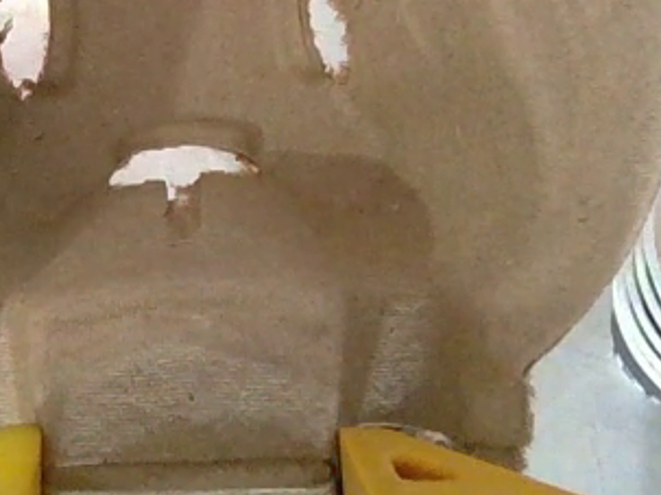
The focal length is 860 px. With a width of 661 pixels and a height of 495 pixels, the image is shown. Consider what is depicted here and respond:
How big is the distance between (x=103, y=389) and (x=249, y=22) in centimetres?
6.2

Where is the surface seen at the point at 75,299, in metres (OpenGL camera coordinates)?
(-0.027, -0.006, -0.089)

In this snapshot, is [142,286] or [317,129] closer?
[142,286]

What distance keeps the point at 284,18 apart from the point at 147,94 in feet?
0.08

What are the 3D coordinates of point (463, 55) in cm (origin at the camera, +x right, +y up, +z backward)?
(1.5, 2.3, -10.2)

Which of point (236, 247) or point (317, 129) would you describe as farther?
point (317, 129)

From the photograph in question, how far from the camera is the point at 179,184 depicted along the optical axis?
11.6 cm

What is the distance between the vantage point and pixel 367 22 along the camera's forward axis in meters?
0.12

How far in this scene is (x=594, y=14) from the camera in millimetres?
93

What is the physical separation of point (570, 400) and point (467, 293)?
342 mm

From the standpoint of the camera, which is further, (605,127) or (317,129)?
(317,129)

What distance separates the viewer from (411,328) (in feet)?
0.31

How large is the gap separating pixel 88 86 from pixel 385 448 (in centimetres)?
6.7

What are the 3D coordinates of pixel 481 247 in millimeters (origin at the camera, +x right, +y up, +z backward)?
(16, 0, -100)

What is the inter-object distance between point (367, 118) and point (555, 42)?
3.3 cm

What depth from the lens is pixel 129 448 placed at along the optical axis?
0.09 meters

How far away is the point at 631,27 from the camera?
0.09 m

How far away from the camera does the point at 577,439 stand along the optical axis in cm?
41.6

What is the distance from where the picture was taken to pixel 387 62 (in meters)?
0.12

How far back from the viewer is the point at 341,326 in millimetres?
93
